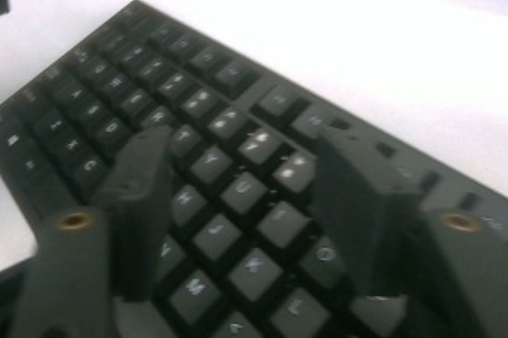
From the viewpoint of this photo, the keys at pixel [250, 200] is 139 mm away.
